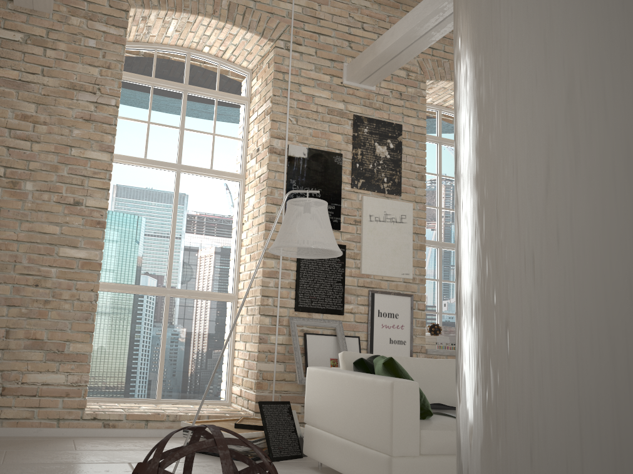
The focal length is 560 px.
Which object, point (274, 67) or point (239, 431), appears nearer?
point (239, 431)

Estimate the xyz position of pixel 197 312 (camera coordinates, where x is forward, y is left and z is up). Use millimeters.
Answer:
(5465, 1178, -753)

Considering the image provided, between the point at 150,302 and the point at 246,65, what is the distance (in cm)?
274

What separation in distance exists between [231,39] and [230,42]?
0.23 ft

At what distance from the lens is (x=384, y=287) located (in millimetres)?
5658

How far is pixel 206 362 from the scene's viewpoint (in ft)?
17.8

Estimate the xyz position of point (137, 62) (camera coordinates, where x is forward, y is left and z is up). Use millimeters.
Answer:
(5550, 1832, 1805)

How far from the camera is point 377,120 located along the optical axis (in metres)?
5.91

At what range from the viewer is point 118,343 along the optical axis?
16.6ft

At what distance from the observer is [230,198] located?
5800 mm

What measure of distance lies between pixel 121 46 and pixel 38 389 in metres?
3.01

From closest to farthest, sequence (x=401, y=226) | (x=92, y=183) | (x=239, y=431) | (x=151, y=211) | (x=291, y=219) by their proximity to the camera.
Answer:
(x=291, y=219) < (x=239, y=431) < (x=92, y=183) < (x=151, y=211) < (x=401, y=226)

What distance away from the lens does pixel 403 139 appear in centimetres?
604

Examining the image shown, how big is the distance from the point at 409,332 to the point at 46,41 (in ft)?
14.1

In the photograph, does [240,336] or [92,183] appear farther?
[240,336]

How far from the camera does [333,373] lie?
367 cm

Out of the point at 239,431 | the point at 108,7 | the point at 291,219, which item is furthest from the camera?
the point at 108,7

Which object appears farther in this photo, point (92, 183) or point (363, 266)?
point (363, 266)

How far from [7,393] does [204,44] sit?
382 cm

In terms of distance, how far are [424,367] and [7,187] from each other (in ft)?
11.5

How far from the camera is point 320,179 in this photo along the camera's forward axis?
18.0ft

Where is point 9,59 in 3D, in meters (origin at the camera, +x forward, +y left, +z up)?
(4.35, 2.54, 1.48)

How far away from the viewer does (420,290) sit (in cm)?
584
